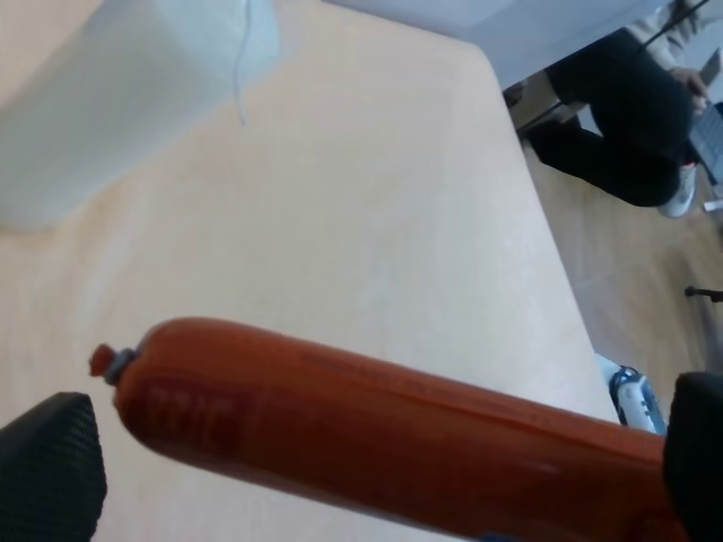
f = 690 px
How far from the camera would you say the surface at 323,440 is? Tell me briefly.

Roughly 11.5 cm from the viewpoint.

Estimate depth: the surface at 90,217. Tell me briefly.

Close to 31.5 cm.

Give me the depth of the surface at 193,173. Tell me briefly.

37.0 cm, roughly.

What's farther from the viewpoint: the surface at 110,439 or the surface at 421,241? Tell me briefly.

The farther one is the surface at 421,241.

